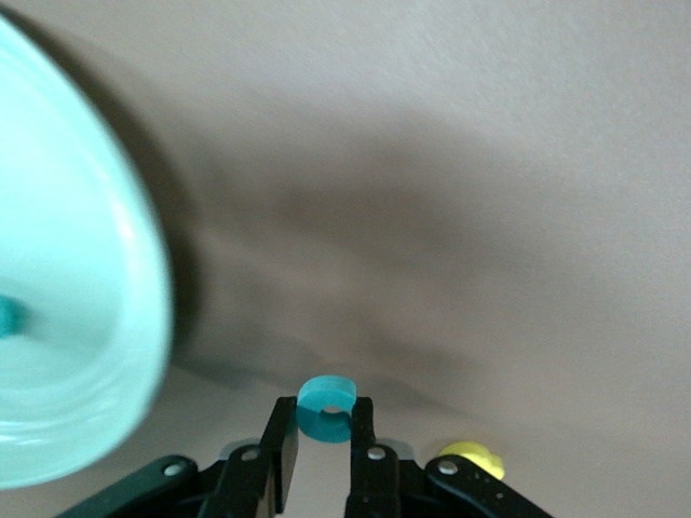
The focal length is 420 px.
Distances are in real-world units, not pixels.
I'd like to know the distance between the spot at column 295, row 222 and the spot at column 462, row 408.
around 10.4 cm
Report the depth value at the spot at column 646, row 387.
around 16.6 cm
Locate a green plate with one point. (Use "NOT_FOUND" if it's out of view.)
column 65, row 324
